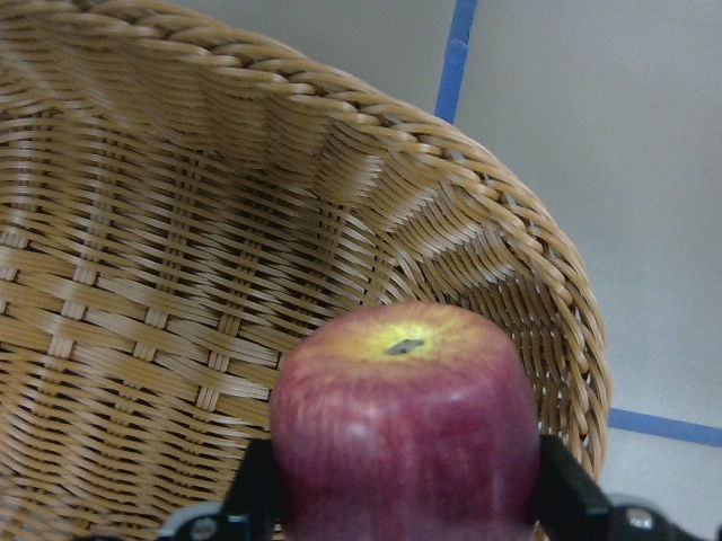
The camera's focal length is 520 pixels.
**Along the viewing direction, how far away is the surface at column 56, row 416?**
approx. 23.1 centimeters

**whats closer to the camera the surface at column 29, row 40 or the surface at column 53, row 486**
the surface at column 29, row 40

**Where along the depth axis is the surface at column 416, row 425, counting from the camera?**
approx. 12.5 centimeters

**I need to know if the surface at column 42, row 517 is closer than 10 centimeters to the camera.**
no

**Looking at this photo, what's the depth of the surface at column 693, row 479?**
approx. 27.8 centimeters

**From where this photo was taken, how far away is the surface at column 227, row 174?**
approx. 22.9 centimeters

